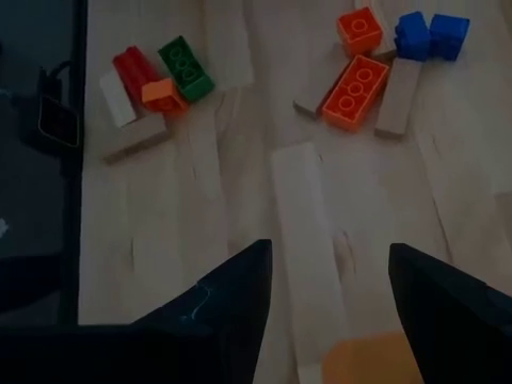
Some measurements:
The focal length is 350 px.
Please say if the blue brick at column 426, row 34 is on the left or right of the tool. right
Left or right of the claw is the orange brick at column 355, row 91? right
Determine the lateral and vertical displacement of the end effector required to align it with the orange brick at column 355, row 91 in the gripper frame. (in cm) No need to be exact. 4 cm right, 3 cm up
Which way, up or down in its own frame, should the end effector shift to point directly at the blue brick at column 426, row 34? up
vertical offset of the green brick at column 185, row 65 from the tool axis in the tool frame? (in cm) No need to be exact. 5 cm up
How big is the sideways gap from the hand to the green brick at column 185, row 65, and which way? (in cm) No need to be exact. 13 cm left
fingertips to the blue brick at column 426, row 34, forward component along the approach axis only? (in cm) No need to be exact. 24 cm
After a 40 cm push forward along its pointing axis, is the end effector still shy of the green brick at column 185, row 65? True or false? false
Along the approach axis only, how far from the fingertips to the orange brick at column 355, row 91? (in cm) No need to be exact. 23 cm
